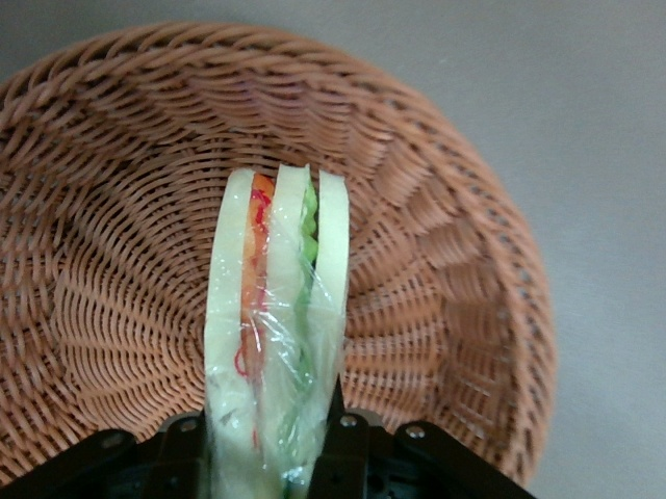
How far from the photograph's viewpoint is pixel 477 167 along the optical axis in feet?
0.49

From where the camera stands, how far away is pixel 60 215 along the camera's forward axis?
0.21 m

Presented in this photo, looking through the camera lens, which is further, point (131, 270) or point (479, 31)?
point (131, 270)

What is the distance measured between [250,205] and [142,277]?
0.10m

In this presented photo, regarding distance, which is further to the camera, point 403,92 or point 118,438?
point 403,92

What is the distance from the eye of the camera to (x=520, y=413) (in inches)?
6.60

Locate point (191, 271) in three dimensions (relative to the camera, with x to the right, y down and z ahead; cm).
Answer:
(-7.6, 0.9, 21.2)

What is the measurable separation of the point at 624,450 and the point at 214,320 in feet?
0.83

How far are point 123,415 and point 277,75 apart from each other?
20.7 cm

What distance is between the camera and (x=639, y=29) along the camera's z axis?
0.19 m

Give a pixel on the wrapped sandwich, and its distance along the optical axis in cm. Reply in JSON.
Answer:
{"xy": [276, 303], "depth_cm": 13.1}

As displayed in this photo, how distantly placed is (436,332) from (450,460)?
0.11 m

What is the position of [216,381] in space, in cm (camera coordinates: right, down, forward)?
(-3.7, 3.9, 12.4)

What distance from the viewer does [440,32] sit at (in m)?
0.19

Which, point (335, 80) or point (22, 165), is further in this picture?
point (22, 165)

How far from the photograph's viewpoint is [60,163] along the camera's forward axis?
0.611ft

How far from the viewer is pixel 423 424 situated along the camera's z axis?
4.54 inches

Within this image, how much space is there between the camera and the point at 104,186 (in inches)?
8.15
